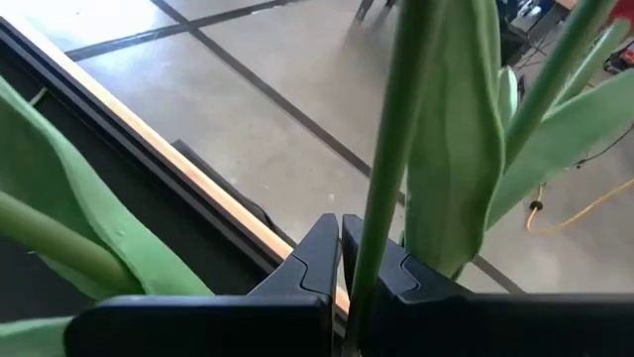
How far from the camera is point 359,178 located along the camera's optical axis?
1.56m

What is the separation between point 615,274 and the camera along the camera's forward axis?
1.82 m

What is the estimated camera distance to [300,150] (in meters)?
1.54

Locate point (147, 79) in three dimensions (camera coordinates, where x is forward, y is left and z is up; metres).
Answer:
(1.455, 0.768, 0.434)

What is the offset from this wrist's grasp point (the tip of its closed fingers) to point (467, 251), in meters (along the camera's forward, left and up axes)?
(-0.008, -0.037, -0.006)

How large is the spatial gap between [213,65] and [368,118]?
0.89 meters

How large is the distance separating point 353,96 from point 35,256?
5.984 feet

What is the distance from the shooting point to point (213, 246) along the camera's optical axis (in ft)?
0.95

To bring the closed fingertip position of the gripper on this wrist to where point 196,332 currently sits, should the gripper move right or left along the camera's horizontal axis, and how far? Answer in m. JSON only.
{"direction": "left", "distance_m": 0.023}

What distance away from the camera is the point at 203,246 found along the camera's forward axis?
287 millimetres

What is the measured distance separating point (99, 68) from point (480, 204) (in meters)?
1.71

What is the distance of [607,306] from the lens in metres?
0.04

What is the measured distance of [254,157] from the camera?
141.7 cm

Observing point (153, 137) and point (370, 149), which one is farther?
point (370, 149)

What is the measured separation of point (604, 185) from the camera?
2381 mm

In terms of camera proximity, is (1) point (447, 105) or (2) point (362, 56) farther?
(2) point (362, 56)

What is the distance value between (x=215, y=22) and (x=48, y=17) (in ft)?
2.59

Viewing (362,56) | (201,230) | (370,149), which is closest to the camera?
(201,230)

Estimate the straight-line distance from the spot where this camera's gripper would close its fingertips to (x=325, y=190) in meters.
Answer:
1.34

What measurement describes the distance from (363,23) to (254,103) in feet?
4.67

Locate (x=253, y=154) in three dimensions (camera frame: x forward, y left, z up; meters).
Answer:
(1.426, 0.277, 0.093)

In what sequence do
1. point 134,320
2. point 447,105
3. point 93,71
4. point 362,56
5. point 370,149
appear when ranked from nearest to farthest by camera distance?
point 134,320, point 447,105, point 93,71, point 370,149, point 362,56

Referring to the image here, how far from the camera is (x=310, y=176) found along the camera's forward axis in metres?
1.47

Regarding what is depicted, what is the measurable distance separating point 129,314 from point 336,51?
2298mm

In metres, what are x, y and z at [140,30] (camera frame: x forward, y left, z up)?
(1.631, 0.899, 0.742)

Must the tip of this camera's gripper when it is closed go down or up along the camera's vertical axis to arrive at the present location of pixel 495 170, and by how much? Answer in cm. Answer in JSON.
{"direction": "up", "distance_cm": 2.0}

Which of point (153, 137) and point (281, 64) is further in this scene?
point (281, 64)
